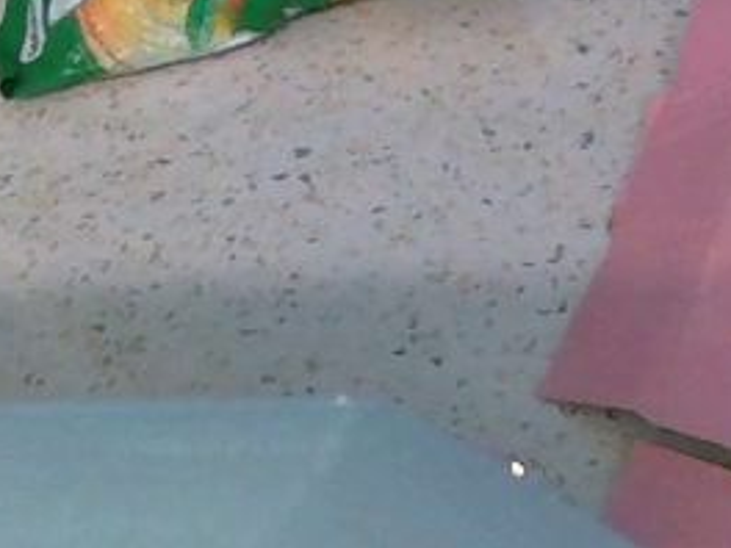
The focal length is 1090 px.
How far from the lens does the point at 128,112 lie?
0.978 ft

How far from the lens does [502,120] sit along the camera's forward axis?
270 mm

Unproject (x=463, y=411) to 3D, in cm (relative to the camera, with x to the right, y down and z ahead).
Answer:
(2.0, 2.7, 22.5)

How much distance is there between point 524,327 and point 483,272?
0.018m

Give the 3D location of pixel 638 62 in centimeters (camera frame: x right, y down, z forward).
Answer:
(7.0, -5.4, 27.3)

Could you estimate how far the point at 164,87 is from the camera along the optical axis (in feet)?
0.989

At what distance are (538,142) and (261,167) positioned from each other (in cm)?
7.0

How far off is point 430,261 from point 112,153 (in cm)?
9.7

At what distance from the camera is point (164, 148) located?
0.287 meters

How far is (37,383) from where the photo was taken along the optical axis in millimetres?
251

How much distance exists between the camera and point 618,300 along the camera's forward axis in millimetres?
226

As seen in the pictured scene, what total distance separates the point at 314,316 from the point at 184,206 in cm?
5.1

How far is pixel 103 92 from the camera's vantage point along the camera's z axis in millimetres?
306

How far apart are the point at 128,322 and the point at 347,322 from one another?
2.07 inches

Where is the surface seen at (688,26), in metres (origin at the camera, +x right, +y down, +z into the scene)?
(0.078, -0.060, 0.257)

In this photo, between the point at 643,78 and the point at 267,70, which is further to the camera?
the point at 267,70

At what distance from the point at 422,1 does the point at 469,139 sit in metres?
0.056

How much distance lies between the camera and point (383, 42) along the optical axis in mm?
295

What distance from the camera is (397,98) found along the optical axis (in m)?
0.282
